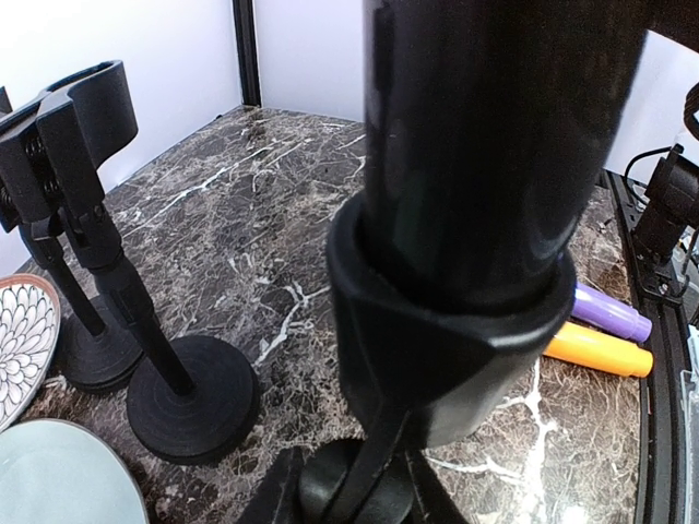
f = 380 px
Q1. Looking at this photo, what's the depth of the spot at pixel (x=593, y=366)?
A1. 26.5 centimeters

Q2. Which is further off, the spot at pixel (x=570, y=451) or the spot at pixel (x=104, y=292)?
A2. The spot at pixel (x=570, y=451)

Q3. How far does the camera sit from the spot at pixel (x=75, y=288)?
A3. 24.9 centimeters

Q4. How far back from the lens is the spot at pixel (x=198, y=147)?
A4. 56.8 centimeters

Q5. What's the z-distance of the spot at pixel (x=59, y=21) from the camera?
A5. 32.6 centimeters

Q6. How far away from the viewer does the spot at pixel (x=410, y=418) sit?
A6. 6.8 centimeters

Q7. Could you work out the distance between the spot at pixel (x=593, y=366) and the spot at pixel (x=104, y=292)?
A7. 36.1 centimeters

